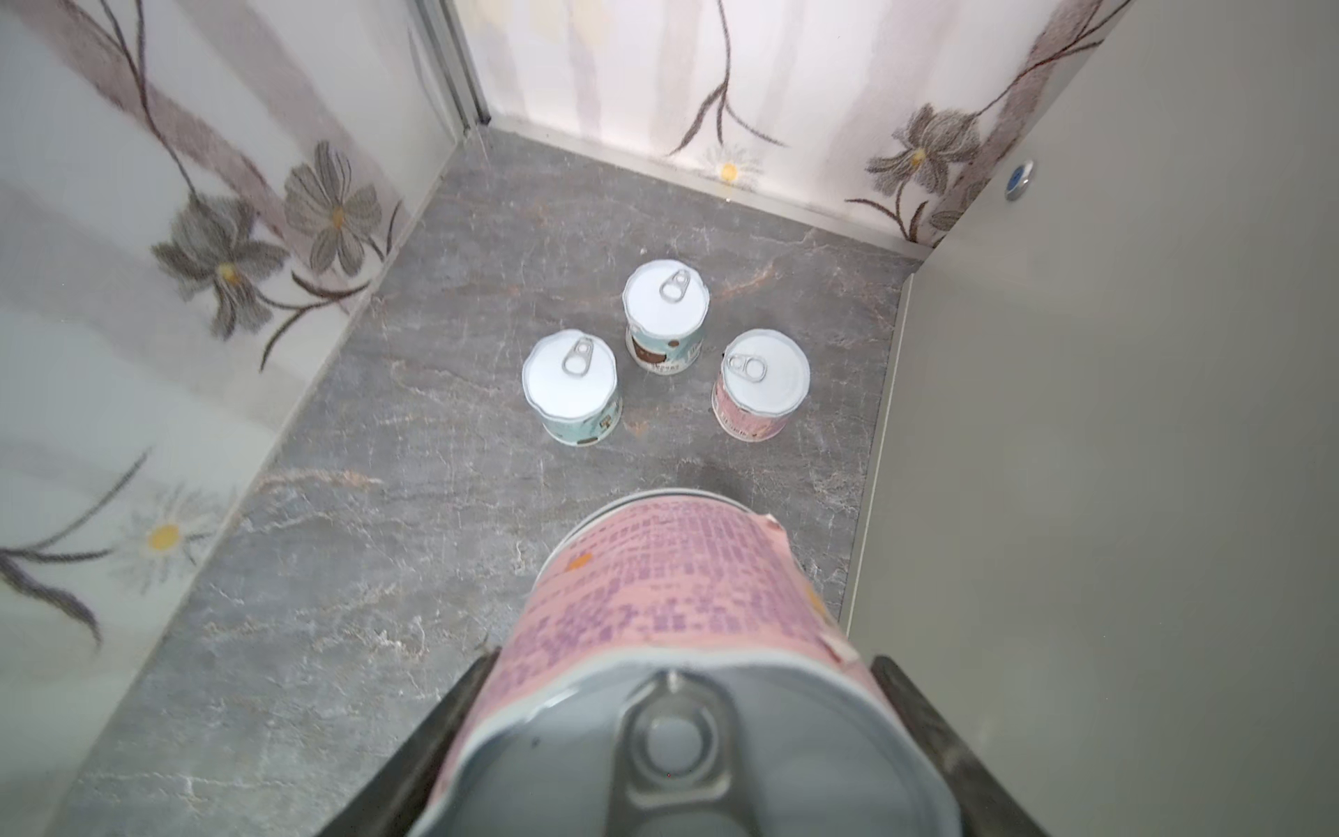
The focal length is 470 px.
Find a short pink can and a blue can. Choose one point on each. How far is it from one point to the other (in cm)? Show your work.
Short pink can: at (760, 390), depth: about 38.3 cm
Blue can: at (667, 300), depth: about 40.3 cm
Offset across the image: about 10.7 cm
Depth offset = 40.3 - 38.3 = 2.0 cm
Straight-line distance = sqrt(offset across the image^2 + depth offset^2) = sqrt(10.7^2 + 2.0^2) = 10.9 cm
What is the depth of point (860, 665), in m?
0.071
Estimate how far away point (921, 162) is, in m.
0.481
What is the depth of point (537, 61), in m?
0.496
